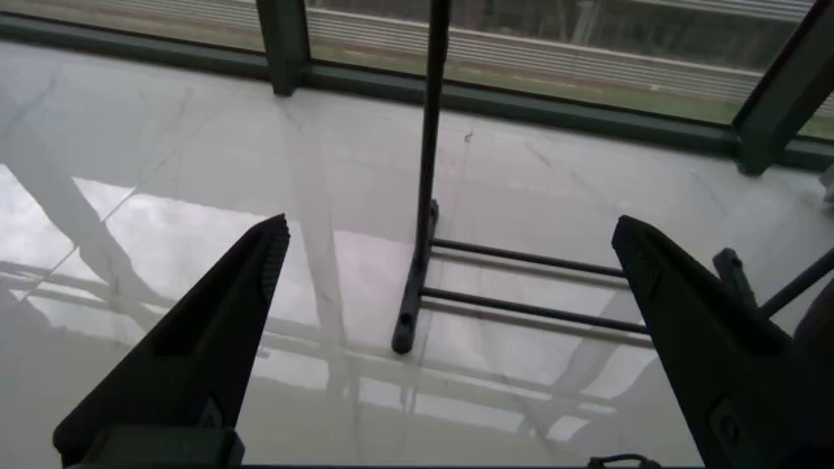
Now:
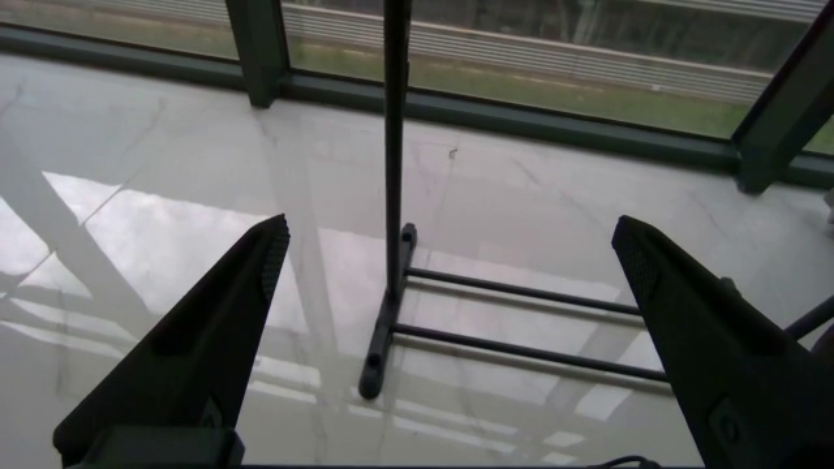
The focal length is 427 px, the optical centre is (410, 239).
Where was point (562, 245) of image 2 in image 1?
[574, 220]
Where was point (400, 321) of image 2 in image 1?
[427, 285]
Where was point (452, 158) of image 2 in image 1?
[468, 142]
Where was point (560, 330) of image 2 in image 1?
[576, 294]
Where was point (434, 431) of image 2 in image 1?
[464, 382]
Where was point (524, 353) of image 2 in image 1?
[544, 314]
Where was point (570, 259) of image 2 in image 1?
[582, 233]
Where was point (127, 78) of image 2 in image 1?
[153, 69]
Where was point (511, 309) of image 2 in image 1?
[529, 276]
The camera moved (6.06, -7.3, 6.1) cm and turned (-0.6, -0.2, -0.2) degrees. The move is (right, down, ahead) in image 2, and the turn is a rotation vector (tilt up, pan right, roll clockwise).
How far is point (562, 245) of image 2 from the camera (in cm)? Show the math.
Same point in image 1: (574, 220)
Lens distortion: small
With the camera's turn undone = (574, 220) rotated by (0.6, 0.2, 0.2) degrees = (576, 216)
Disparity in y = 216 - 245 = -29 px
Pixels from centre = 216 - 239 = -23 px
Depth = (focal length * move down - pixels from centre * move ahead) / disparity = (427 * (-7.3) - (-23) * 6.1) / (-29) = (-3117.1 - (-140.3)) / (-29) = -2976.8 / (-29) = 102.6 cm
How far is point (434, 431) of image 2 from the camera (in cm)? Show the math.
Same point in image 1: (464, 382)
Lens distortion: small
With the camera's turn undone = (464, 382) rotated by (0.6, 0.2, 0.2) degrees = (465, 377)
Disparity in y = 377 - 431 = -54 px
Pixels from centre = 377 - 239 = 138 px
Depth = (focal length * move down - pixels from centre * move ahead) / disparity = (427 * (-7.3) - 138 * 6.1) / (-54) = (-3117.1 - 841.8) / (-54) = -3958.9 / (-54) = 73.3 cm
